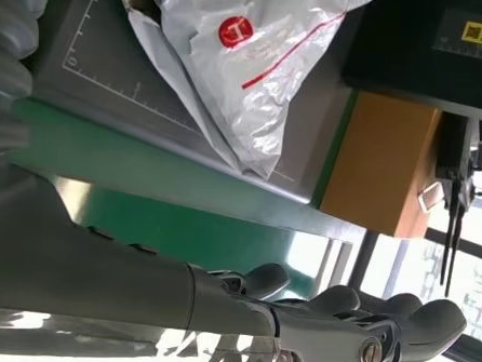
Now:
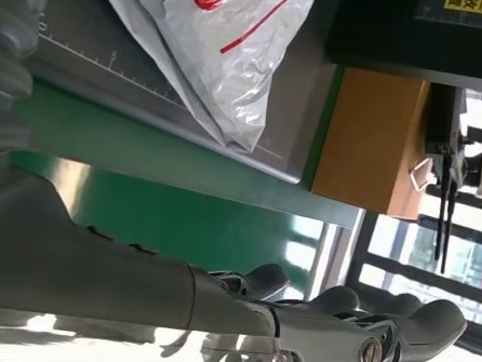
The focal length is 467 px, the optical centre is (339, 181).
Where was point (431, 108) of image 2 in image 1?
[442, 135]
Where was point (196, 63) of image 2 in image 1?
[217, 97]
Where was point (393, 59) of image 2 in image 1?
[408, 88]
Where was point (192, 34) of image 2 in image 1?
[216, 70]
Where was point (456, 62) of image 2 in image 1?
[470, 94]
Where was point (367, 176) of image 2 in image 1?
[377, 196]
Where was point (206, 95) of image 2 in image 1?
[225, 126]
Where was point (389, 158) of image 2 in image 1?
[399, 179]
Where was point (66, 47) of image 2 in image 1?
[93, 80]
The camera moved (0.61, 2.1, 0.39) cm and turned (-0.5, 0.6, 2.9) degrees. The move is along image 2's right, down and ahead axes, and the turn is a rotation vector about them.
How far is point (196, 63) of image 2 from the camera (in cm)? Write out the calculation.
In image 1: (217, 97)
Lens distortion: small
Corrected for the turn = (217, 97) rotated by (0.5, -0.6, -2.9) degrees = (207, 99)
Parallax in y = 99 - 63 = 36 px
Pixels from centre = 99 - 181 = -82 px
Depth = (focal length · move down - pixels from centre · move ahead) / parallax = (467 · 2.1 - (-82) · 0.39) / 36 = (980.7 - (-31.98)) / 36 = 1012.68 / 36 = 28.1 cm
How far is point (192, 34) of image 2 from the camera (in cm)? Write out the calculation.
In image 1: (216, 70)
Lens distortion: small
Corrected for the turn = (216, 70) rotated by (0.5, -0.6, -2.9) degrees = (205, 72)
Parallax in y = 72 - 34 = 38 px
Pixels from centre = 72 - 181 = -109 px
Depth = (focal length · move down - pixels from centre · move ahead) / parallax = (467 · 2.1 - (-109) · 0.39) / 38 = (980.7 - (-42.51)) / 38 = 1023.21 / 38 = 26.9 cm
